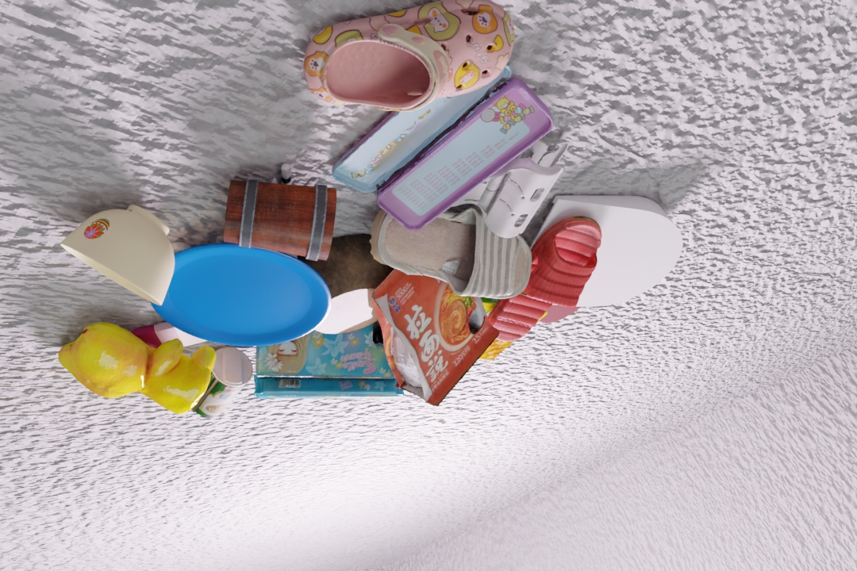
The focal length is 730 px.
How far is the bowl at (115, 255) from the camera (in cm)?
76.1
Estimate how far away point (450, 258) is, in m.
0.922
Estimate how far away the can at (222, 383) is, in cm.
113.0
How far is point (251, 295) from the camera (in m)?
0.891
